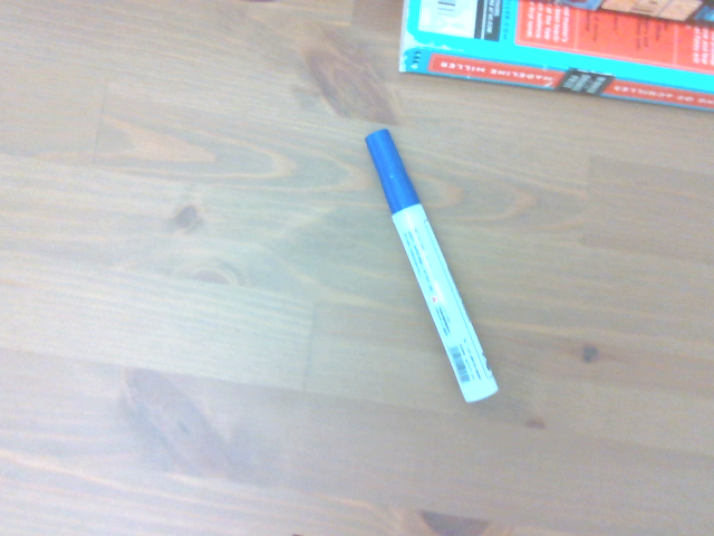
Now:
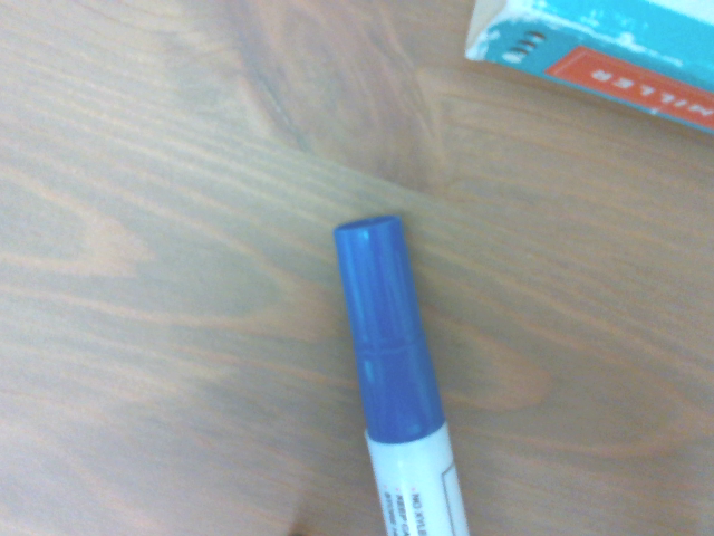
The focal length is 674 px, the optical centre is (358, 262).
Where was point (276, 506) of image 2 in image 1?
[361, 263]
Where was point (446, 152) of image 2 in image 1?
[401, 109]
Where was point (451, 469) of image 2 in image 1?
[427, 221]
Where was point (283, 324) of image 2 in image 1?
[351, 185]
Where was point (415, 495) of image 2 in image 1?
[415, 229]
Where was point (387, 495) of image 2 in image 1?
[404, 234]
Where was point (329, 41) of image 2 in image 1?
[351, 78]
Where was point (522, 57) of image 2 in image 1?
[417, 65]
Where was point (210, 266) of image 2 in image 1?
[320, 167]
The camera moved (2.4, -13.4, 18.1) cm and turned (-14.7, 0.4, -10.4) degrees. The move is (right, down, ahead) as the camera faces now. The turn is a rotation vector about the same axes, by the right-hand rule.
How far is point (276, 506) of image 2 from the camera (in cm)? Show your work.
Match in image 1: (361, 263)
Lens distortion: small
With the camera's turn undone = (361, 263) rotated by (14.7, -0.4, 10.4) degrees = (372, 87)
Shift in y = 87 − 506 = -419 px
Pixels from centre = 87 − 262 = -175 px
Depth = (focal length × move down − pixels from centre × move ahead) ÷ shift = (674 × (-13.4) − (-175) × 18.1) ÷ (-419) = (-9031.6 − (-3167.5)) ÷ (-419) = -5864.1 ÷ (-419) = 14.0 cm
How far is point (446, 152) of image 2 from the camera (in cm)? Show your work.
Match in image 1: (401, 109)
Lens distortion: small
With the camera's turn undone = (401, 109) rotated by (14.7, -0.4, 10.4) degrees = (446, -76)
Shift in y = -76 − 152 = -228 px
Pixels from centre = -76 − 262 = -338 px
Depth = (focal length × move down − pixels from centre × move ahead) ÷ shift = (674 × (-13.4) − (-338) × 18.1) ÷ (-228) = (-9031.6 − (-6117.8)) ÷ (-228) = -2913.8 ÷ (-228) = 12.8 cm
